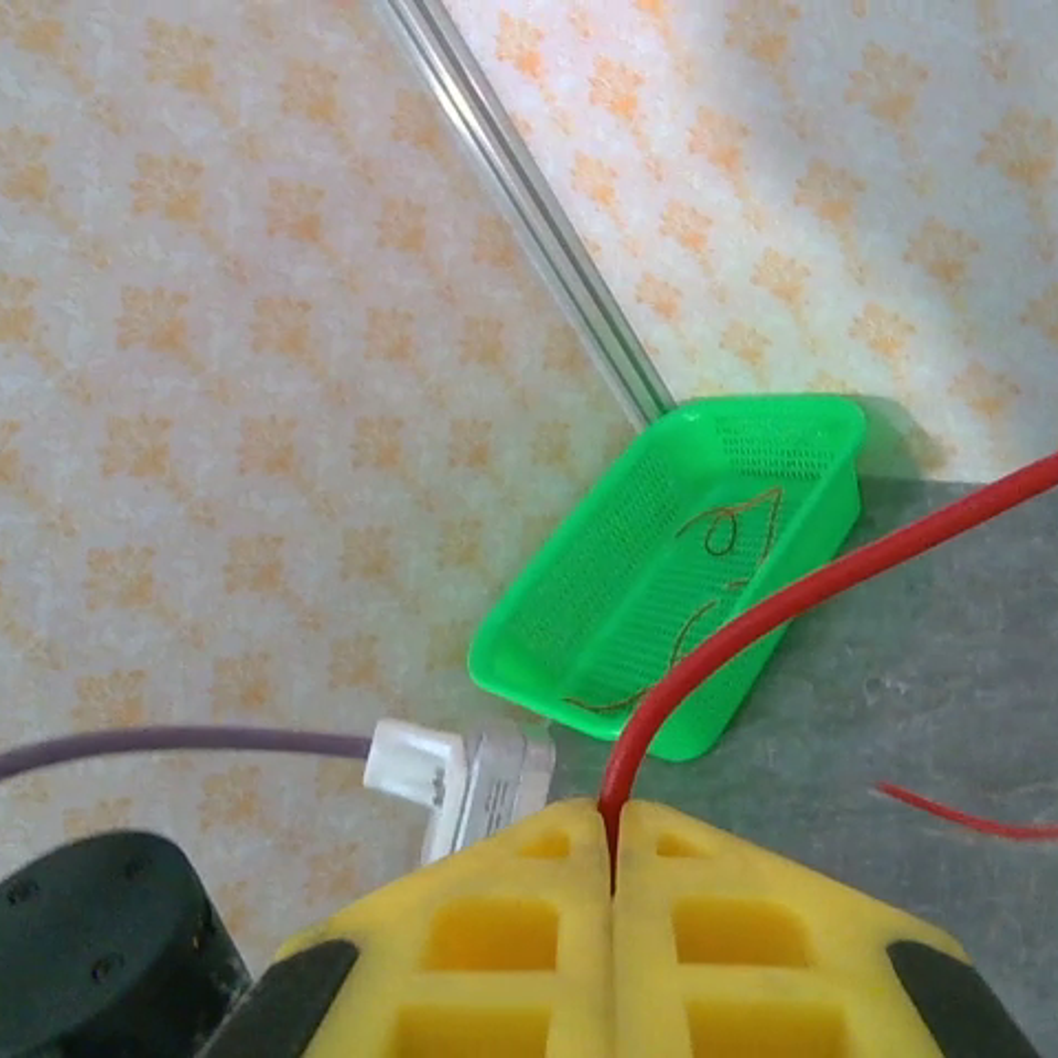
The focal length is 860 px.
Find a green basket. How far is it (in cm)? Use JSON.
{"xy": [735, 494], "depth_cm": 90.2}
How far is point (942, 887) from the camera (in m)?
0.514
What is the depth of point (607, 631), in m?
0.847
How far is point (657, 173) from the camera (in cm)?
71.3
